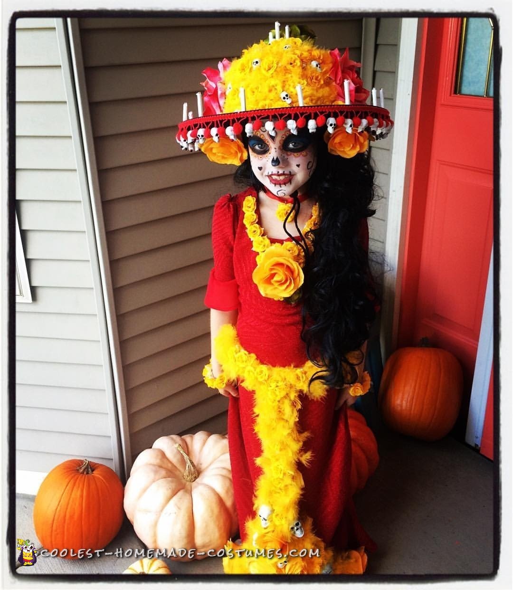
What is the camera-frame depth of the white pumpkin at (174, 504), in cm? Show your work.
Edge pixels: (183, 435), (183, 561)
Real size parallel to the image plane ~ 31.0 cm
Size in the image = 561 - 435 = 126 px
Focal length ~ 590 px
Depth = focal length * real size / size in the image = 590 * 31.0 / 126 = 145.2 cm
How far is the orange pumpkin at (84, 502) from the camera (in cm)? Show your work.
Edge pixels: (75, 458), (75, 558)
Real size parallel to the image plane ~ 23.6 cm
Size in the image = 558 - 458 = 100 px
Depth = focal length * real size / size in the image = 590 * 23.6 / 100 = 139.2 cm
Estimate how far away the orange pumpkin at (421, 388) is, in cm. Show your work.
Edge pixels: (421, 346), (421, 440)
Real size parallel to the image plane ~ 29.2 cm
Size in the image = 440 - 346 = 94 px
Depth = focal length * real size / size in the image = 590 * 29.2 / 94 = 183.3 cm
